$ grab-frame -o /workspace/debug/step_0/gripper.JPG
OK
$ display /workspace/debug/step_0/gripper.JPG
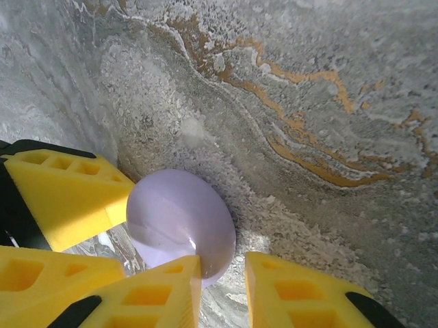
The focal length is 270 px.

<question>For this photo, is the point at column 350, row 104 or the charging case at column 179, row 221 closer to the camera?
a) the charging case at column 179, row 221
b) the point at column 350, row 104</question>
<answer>b) the point at column 350, row 104</answer>
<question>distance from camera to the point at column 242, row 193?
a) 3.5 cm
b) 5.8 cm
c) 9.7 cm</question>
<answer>c) 9.7 cm</answer>
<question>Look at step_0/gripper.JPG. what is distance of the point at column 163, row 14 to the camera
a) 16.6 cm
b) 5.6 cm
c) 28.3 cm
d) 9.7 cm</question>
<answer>d) 9.7 cm</answer>
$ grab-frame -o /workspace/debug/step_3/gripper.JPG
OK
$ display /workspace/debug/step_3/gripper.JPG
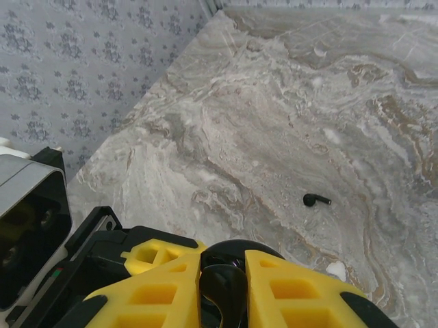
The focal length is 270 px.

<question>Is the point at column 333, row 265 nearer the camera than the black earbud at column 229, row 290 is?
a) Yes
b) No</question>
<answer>b) No</answer>
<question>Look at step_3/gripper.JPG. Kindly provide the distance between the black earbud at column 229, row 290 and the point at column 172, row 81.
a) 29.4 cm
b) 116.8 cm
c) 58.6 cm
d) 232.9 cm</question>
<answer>c) 58.6 cm</answer>
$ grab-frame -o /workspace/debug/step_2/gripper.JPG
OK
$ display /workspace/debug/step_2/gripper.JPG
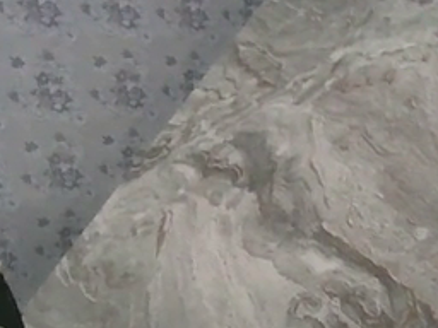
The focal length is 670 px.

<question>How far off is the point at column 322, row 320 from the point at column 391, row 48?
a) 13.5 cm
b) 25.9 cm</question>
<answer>b) 25.9 cm</answer>
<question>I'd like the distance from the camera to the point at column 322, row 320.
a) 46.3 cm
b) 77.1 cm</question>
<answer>a) 46.3 cm</answer>
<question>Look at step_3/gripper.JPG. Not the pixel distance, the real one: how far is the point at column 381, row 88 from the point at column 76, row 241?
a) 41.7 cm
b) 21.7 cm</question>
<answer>a) 41.7 cm</answer>
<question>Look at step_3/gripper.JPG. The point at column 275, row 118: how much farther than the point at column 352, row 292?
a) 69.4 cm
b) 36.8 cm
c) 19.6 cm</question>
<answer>b) 36.8 cm</answer>
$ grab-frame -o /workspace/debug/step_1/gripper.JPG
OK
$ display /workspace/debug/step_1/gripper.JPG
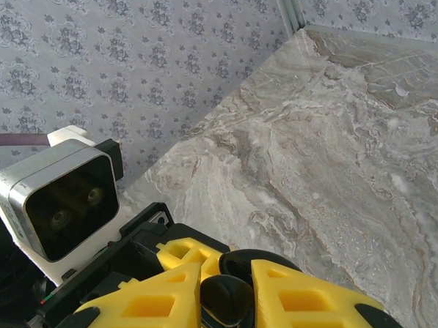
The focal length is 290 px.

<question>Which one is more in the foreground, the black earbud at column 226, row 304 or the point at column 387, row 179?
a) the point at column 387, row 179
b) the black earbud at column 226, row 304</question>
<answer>b) the black earbud at column 226, row 304</answer>
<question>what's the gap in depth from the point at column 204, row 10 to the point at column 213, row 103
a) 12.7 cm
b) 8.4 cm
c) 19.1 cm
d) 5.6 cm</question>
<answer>a) 12.7 cm</answer>
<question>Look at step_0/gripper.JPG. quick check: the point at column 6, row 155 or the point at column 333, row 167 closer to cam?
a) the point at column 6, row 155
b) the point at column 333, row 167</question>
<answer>b) the point at column 333, row 167</answer>
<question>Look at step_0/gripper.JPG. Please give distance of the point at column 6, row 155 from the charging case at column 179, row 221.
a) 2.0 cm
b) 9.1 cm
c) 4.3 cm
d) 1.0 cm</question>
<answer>b) 9.1 cm</answer>
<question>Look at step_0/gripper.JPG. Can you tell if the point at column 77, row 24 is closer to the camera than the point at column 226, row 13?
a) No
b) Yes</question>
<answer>a) No</answer>
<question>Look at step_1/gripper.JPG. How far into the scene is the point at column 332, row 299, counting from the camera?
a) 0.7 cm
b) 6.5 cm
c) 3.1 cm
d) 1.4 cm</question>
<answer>b) 6.5 cm</answer>
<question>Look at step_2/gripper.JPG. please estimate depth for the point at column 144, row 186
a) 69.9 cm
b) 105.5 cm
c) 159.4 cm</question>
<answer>a) 69.9 cm</answer>
